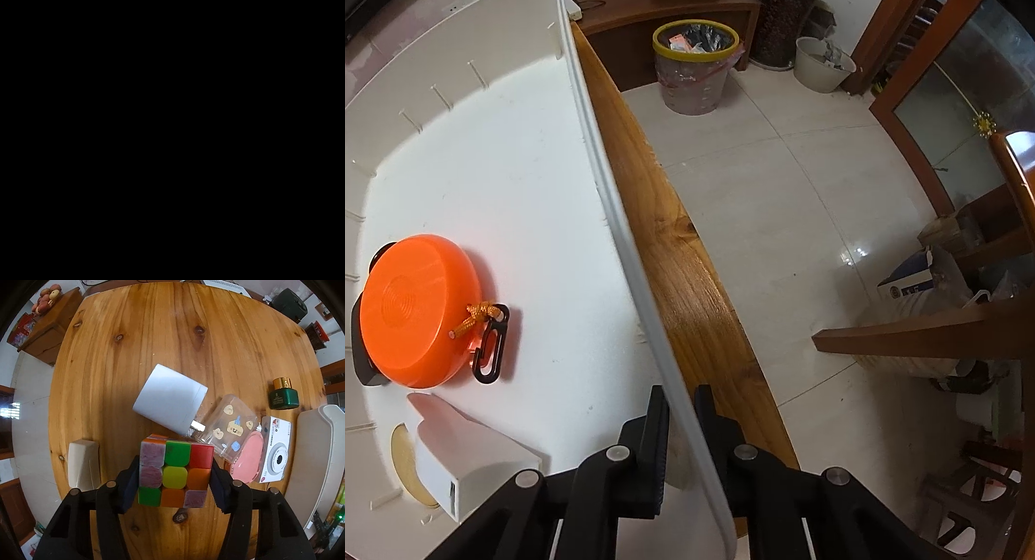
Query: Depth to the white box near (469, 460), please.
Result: 3.1 in
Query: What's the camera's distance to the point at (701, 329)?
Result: 5.2 in
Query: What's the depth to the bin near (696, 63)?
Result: 27.8 in
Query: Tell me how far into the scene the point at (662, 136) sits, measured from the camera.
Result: 37.0 in
